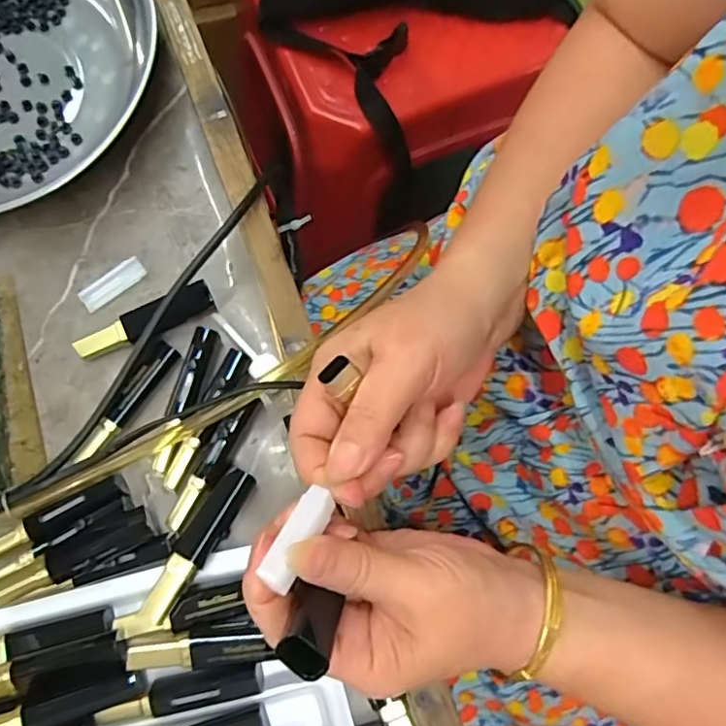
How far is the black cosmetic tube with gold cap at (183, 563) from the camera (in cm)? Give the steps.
Opposite edges: (243, 470), (137, 636)
Physical size: about 10.1 cm
Size in the image = sqrt((243 - 137)^2 + (636 - 470)^2) = 197 px
Focal length: about 580 px
Depth = focal length * physical size / size in the image = 580 * 10.1 / 197 = 29.7 cm
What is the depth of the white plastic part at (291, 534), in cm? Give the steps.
Opposite edges: (326, 489), (267, 588)
Physical size: about 4.4 cm
Size in the image = sqrt((326 - 267)^2 + (588 - 489)^2) = 115 px
Depth = focal length * physical size / size in the image = 580 * 4.4 / 115 = 22.2 cm
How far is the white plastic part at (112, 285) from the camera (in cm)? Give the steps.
Opposite edges: (83, 305), (142, 264)
Physical size: about 4.3 cm
Size in the image = sqrt((142 - 83)^2 + (305 - 264)^2) = 72 px
Depth = focal length * physical size / size in the image = 580 * 4.3 / 72 = 34.6 cm
